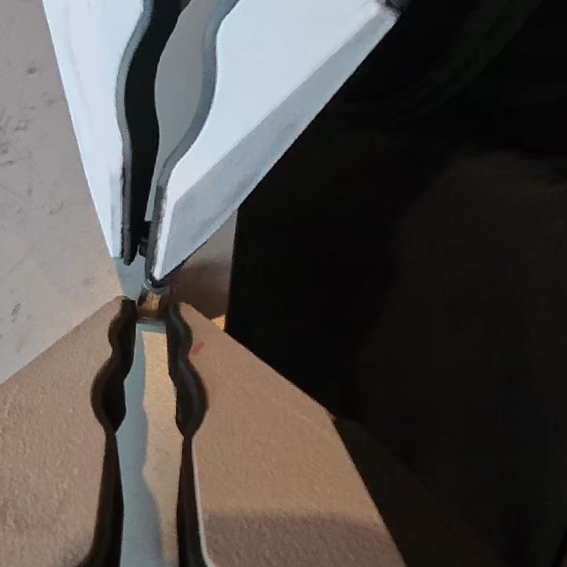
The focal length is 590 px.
Estimate how far the surface at (549,29) lies from the surface at (163,446) in the physical scene. Report lengths in centimetres. Format: JSON
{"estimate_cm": 64.9}

For this photo, is the surface at (549,29) or the surface at (65,516) closer to the camera? Format: JSON
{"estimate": "surface at (65,516)"}

Do you think the surface at (538,45) or the surface at (72,232) is closer to the camera? Format: JSON
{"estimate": "surface at (72,232)"}

Calculate the distance from the surface at (72,232) to the surface at (317,47). Report lengths in centimetres. Format: JSON
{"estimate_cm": 8.7}

Who's farther from the camera here, the surface at (163,446) or the surface at (317,47)? Format: JSON
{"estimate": "surface at (163,446)"}

What depth does the camera see the surface at (527,229) at in centimetres? Format: JSON
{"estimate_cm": 26.7}

